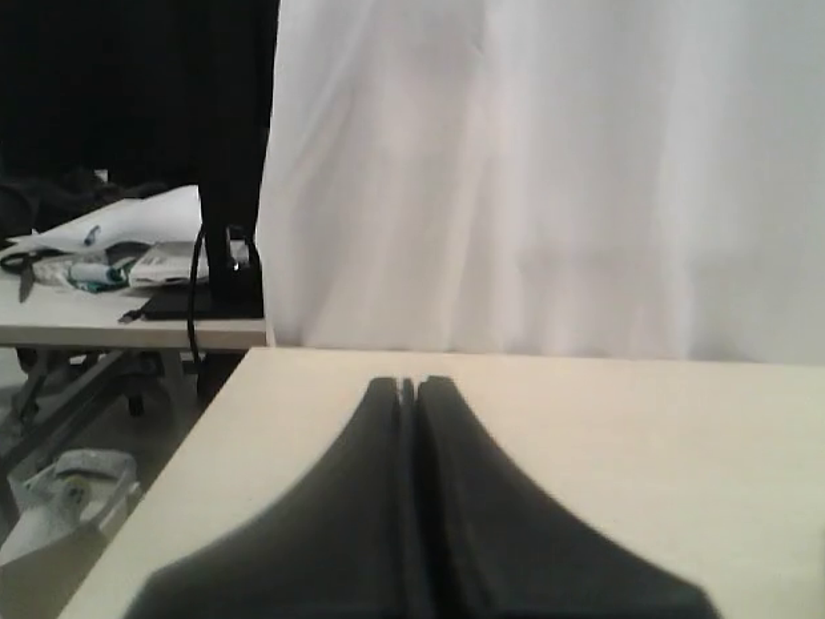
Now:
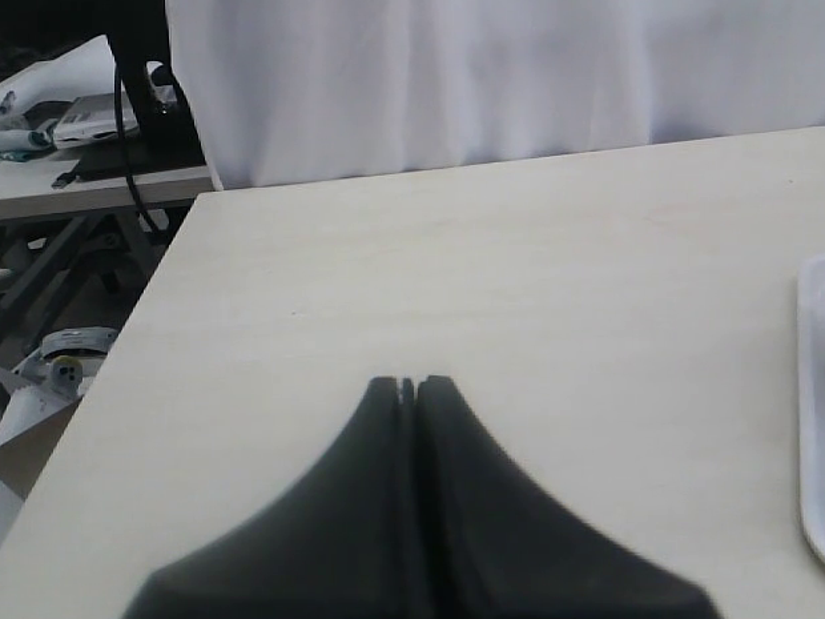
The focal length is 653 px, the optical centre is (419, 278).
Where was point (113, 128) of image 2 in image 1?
[185, 275]
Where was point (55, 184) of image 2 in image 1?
[120, 319]
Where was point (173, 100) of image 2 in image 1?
[245, 256]
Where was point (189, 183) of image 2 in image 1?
[244, 334]
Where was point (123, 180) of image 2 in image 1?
[183, 324]
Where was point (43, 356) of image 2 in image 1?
[56, 473]
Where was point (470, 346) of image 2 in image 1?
hidden
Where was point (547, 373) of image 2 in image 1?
hidden
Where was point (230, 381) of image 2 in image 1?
hidden
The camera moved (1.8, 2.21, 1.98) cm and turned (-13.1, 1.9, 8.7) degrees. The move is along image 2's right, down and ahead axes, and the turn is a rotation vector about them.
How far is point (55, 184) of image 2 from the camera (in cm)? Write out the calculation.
Match in image 1: (120, 319)
Lens distortion: small
Corrected for the turn = (120, 319) rotated by (13.1, -1.9, -8.7) degrees = (91, 216)
Shift in x = 91 - 55 = 36 px
Pixels from centre = 91 - 419 = -328 px
Depth = (focal length * move right - pixels from centre * move ahead) / shift = (653 * 1.8 - (-328) * 1.98) / 36 = (1175.4 - (-649.44)) / 36 = 1824.84 / 36 = 50.7 cm
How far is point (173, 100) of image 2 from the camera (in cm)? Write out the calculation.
Match in image 1: (245, 256)
Lens distortion: small
Corrected for the turn = (245, 256) rotated by (13.1, -1.9, -8.7) degrees = (203, 132)
Shift in y = 132 - 100 = 32 px
Pixels from centre = 132 - 278 = -146 px
Depth = (focal length * move down - pixels from centre * move ahead) / shift = (653 * 2.21 - (-146) * 1.98) / 32 = (1443.13 - (-289.08)) / 32 = 1732.21 / 32 = 54.1 cm
